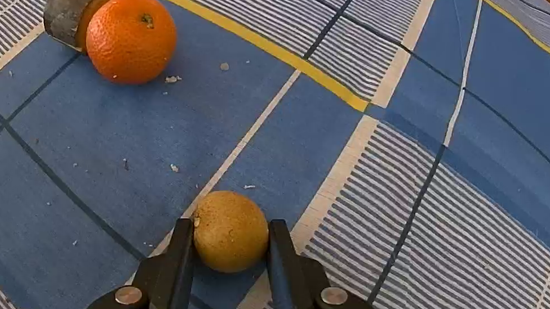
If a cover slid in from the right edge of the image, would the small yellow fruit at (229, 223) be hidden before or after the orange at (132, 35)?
before
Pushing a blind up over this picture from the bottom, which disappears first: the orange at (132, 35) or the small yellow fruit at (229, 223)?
the small yellow fruit
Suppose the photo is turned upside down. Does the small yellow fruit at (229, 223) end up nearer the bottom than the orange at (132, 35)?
no
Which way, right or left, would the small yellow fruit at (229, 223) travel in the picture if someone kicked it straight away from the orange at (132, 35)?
right
